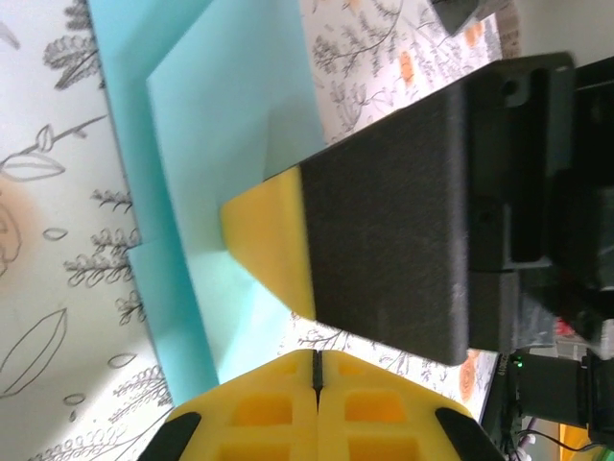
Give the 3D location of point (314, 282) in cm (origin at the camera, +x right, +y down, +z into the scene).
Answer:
(0.1, 1.2, 8.4)

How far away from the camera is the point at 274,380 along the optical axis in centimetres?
7.5

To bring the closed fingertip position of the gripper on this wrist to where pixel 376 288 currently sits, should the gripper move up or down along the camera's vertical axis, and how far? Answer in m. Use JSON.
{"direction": "up", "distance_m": 0.022}

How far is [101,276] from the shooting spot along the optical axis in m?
0.097

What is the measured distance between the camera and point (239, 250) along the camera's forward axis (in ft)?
0.357

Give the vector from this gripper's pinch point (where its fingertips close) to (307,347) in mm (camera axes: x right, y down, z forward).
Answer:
(-3, 15, 64)

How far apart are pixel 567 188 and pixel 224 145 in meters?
0.100

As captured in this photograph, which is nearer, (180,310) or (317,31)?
(180,310)

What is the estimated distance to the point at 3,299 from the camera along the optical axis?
0.266ft

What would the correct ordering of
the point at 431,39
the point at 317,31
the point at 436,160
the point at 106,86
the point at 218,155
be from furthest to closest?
1. the point at 431,39
2. the point at 317,31
3. the point at 218,155
4. the point at 106,86
5. the point at 436,160

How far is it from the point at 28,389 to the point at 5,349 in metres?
0.011

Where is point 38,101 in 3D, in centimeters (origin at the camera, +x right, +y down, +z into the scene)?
(-6.5, -3.1, 8.8)

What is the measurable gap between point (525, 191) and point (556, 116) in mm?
17

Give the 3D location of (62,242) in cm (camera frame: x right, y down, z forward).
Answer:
(-6.0, 0.3, 9.0)

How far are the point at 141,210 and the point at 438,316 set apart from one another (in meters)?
0.084

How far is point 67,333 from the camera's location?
0.296 ft

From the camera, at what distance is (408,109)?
7.3 centimetres

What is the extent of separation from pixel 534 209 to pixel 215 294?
9.4cm

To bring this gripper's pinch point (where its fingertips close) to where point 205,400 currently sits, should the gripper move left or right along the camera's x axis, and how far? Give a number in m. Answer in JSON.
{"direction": "left", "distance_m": 0.021}

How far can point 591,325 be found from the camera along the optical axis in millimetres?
81

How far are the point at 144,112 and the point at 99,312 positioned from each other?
57mm

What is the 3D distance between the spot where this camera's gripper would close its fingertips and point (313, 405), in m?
0.028

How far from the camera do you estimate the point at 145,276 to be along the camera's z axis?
0.106 meters

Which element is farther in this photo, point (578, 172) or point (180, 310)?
point (180, 310)

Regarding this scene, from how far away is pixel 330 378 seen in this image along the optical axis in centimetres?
7.5

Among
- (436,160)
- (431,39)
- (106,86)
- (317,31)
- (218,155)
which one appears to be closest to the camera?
(436,160)

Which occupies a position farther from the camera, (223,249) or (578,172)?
(223,249)
